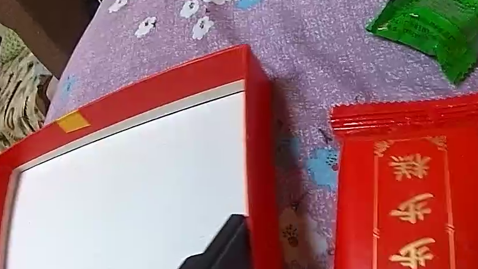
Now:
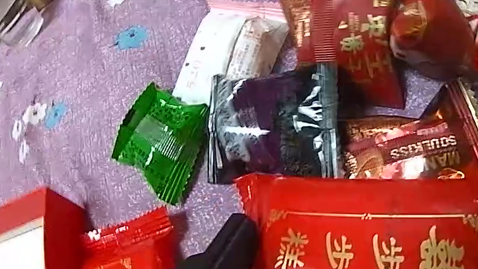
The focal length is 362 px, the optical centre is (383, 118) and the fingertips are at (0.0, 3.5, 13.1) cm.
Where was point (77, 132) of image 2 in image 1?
[294, 12]
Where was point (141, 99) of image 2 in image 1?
out of view
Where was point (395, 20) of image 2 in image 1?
out of view
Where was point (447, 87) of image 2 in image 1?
out of view
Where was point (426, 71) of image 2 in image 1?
out of view
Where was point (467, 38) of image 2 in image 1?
out of view
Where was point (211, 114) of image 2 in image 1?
out of view
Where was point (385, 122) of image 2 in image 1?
out of view
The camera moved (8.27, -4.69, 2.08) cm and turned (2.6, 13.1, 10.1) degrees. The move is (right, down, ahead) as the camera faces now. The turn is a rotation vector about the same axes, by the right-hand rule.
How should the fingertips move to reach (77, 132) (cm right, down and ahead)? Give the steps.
In image 1: (294, 12)
Lens distortion: too large to triangulate
Estimated depth ≈ 15.9 cm
Right of the camera ≈ -18.3 cm
Down from the camera ≈ 0.9 cm
From the fingertips = (right, down, depth) − fingertips = (-18.3, 0.9, 15.9) − (0.0, 3.5, 13.1) = (-18.3, -2.6, 2.8) cm
Is that point where the fingertips would close? no
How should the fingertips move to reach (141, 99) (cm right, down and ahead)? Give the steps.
In image 1: out of view, so can't triangulate
Estimated depth ≈ 14.6 cm
Right of the camera ≈ -11.6 cm
Down from the camera ≈ -0.9 cm
From the fingertips = (right, down, depth) − fingertips = (-11.6, -0.9, 14.6) − (0.0, 3.5, 13.1) = (-11.6, -4.4, 1.5) cm
Is that point where the fingertips would close? no
